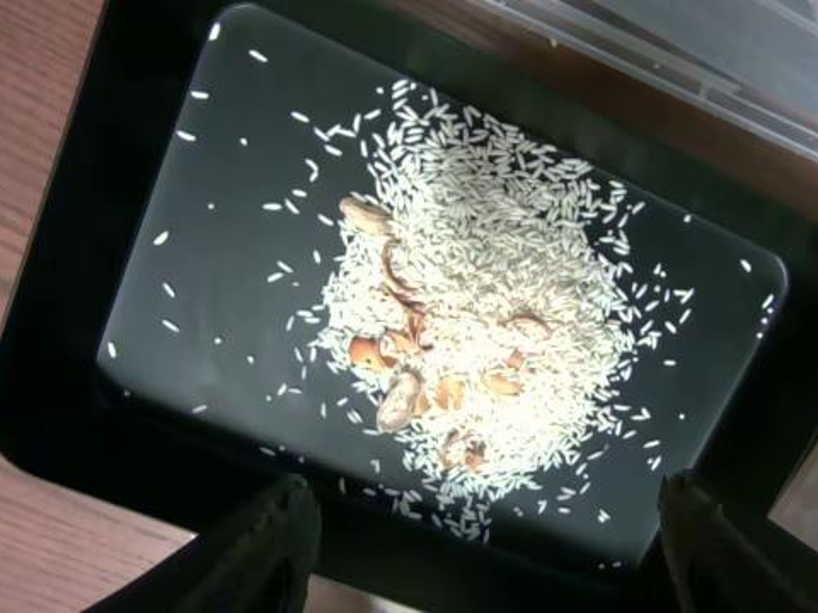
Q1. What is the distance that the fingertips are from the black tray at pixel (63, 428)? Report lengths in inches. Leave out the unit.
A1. 7.4

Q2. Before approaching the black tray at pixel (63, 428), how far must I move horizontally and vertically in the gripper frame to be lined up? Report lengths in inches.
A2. 6.1 to the left; 2.2 down

